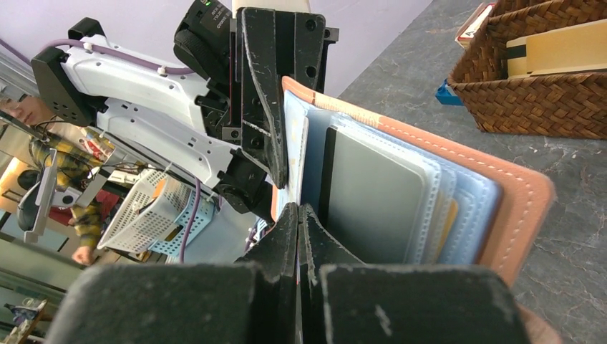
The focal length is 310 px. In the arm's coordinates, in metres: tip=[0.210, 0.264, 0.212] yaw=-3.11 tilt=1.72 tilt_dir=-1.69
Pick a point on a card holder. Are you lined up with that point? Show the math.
Card holder: pixel (527, 188)
Going straight down, the gripper lands at: (482, 339)
Error right in the image: about 0.081 m
Error up in the image: about -0.047 m, ignoring height (the point only appears above the landing spot because of the viewpoint)
Image right, in the arm's axes = (cos(yaw), sin(yaw)) = (cos(-3.11), sin(-3.11)) = (-1.000, -0.032)
Image up, in the arm's axes = (-sin(yaw), cos(yaw)) = (0.032, -1.000)
Move = error right * image right + error up * image up = 0.081 * (-1.000, -0.032) + (-0.047) * (0.032, -1.000) = (-0.083, 0.044) m
New position = tip + move = (0.210, 0.264) + (-0.083, 0.044) = (0.127, 0.308) m
Length of the move = sqrt((-0.083)^2 + 0.044^2) = 0.094 m
Lined up (within 0.02 m)? 0.094 >= 0.02, so no
